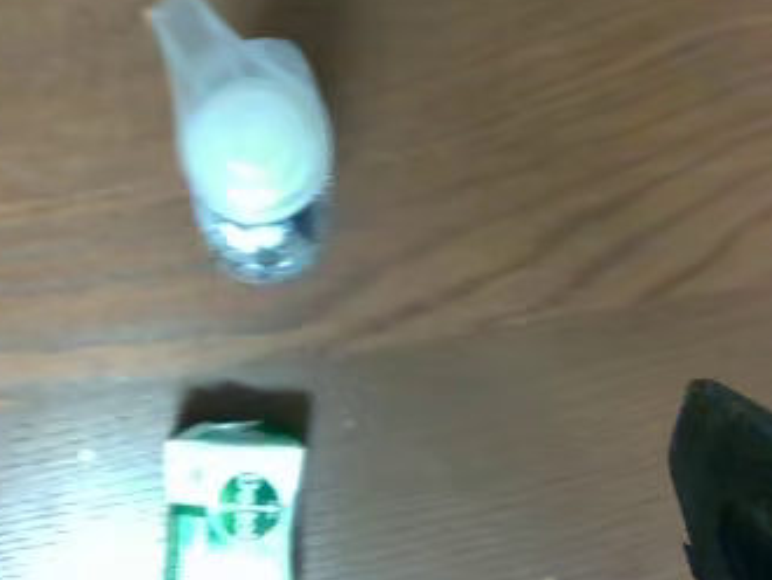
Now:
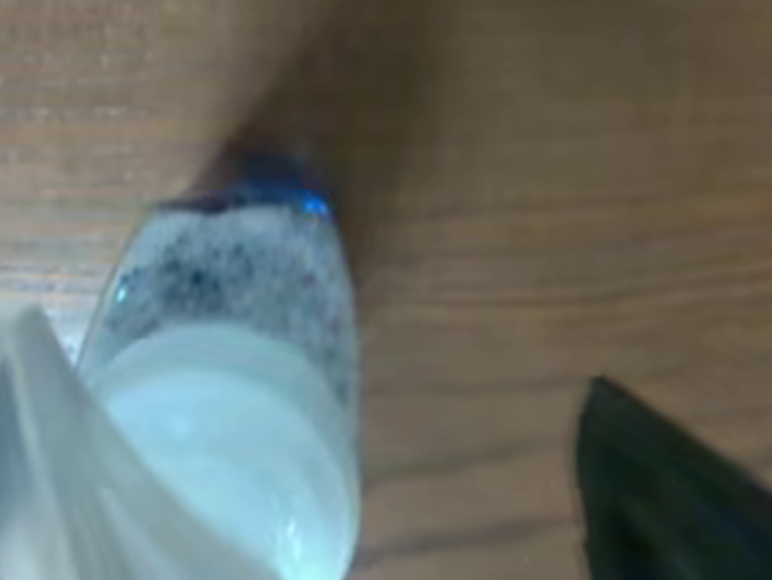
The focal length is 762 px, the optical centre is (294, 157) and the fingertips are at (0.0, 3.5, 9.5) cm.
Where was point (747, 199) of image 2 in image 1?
[556, 43]
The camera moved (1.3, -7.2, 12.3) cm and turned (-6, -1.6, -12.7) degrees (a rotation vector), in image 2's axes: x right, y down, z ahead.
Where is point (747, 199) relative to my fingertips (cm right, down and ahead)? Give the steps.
Same point in image 1: (556, 43)
Lens distortion: small
Without the rotation = (556, 43) rotated by (6, 1.6, 12.7) degrees = (613, 24)
Shift in y = 24 - 199 = -175 px
Pixels from centre = 24 - 157 = -133 px
Depth = (focal length × move down - pixels from centre × move ahead) / shift = (762 × (-7.2) - (-133) × 12.3) / (-175) = (-5486.4 - (-1635.9)) / (-175) = -3850.5 / (-175) = 22.0 cm
Right of the camera = (x - centre x) × depth / focal length = (747 - 294) × 22.0 / 762 = 13.1 cm
Down from the camera = (y - centre y) × depth / focal length = (199 - 157) × 22.0 / 762 = 1.2 cm
From the fingertips = (right, down, depth) - fingertips = (13.1, 1.2, 22.0) - (0.0, 3.5, 9.5) = (13.1, -2.3, 12.5) cm
Between the fingers? no
